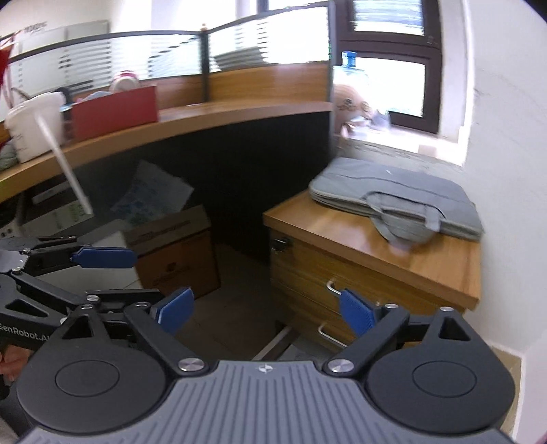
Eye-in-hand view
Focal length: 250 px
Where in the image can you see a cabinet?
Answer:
column 359, row 273
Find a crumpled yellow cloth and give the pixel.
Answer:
This image doesn't seem to have a crumpled yellow cloth in it.
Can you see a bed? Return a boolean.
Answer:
False
